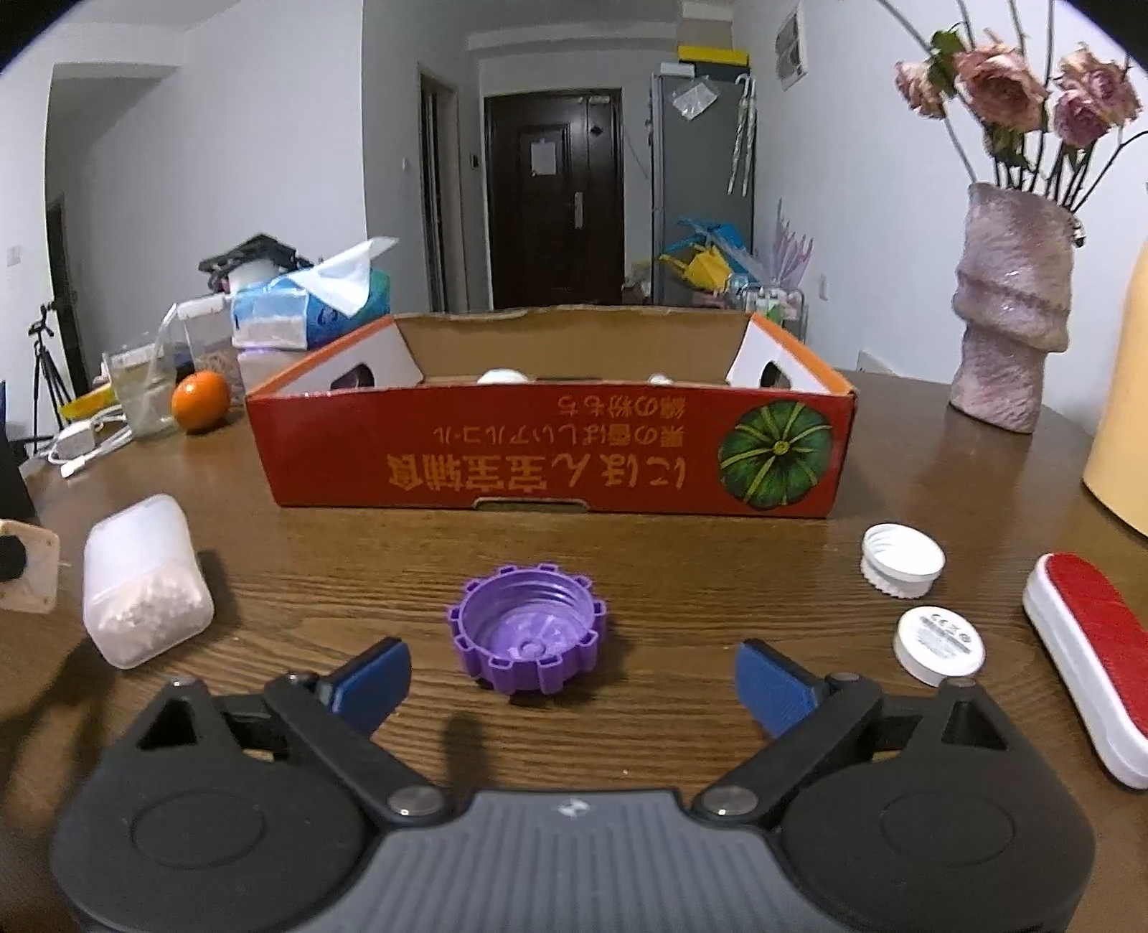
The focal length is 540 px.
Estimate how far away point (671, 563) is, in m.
0.240
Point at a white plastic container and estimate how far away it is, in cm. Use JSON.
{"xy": [145, 591], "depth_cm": 16.4}
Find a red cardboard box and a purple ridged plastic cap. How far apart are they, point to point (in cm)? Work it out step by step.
Red cardboard box: pixel (384, 416), depth ≈ 25.3 cm
Purple ridged plastic cap: pixel (524, 626), depth ≈ 19.3 cm
Offset in the image plane ≈ 11.9 cm
Depth offset = 25.3 − 19.3 = 6.0 cm
Straight-line distance = √(offset in the image plane² + depth offset²) = √(11.9² + 6.0²) = 13.3 cm
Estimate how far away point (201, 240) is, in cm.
222.7
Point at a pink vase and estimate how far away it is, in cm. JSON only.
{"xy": [1002, 364], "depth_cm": 37.9}
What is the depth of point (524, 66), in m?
3.294
